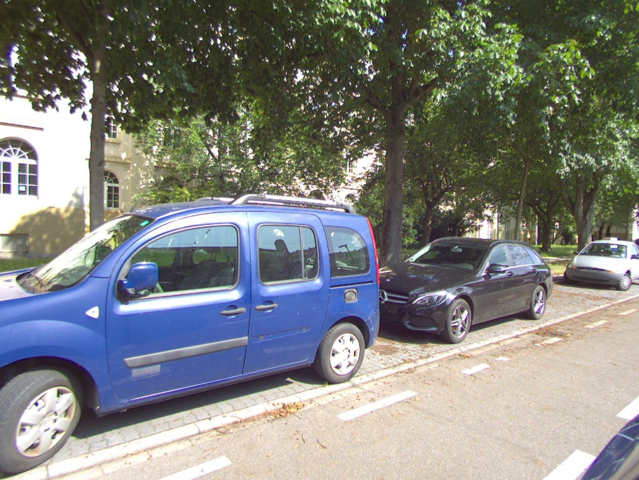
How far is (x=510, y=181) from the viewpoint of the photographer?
2312cm

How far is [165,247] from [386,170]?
356 inches

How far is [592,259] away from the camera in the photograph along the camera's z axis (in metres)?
12.4

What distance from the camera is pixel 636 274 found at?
485 inches

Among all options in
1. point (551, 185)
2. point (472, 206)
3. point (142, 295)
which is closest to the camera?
point (142, 295)

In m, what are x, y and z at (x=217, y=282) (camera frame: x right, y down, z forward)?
(-0.98, 0.39, 3.84)

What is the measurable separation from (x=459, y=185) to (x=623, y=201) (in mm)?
18433

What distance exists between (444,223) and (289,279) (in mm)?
30108

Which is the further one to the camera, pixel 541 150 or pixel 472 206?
pixel 472 206

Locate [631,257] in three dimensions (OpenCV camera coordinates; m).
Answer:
(9.39, 0.50, 12.31)

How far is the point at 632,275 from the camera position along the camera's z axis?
12.1 m

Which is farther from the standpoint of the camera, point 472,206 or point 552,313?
point 472,206

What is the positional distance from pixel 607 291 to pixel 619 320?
4323mm

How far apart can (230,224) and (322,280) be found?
1.09 m

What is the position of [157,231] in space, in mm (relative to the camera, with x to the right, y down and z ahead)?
(-1242, -63, 3028)

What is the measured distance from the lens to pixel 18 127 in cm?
1548

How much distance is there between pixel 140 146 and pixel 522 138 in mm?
20950

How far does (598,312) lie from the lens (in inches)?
339

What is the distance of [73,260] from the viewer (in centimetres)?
386

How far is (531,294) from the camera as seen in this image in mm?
7358

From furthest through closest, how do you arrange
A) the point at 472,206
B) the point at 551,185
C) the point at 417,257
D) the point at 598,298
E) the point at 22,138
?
the point at 472,206 → the point at 551,185 → the point at 22,138 → the point at 598,298 → the point at 417,257

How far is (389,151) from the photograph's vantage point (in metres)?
11.3

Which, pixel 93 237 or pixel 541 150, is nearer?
pixel 93 237
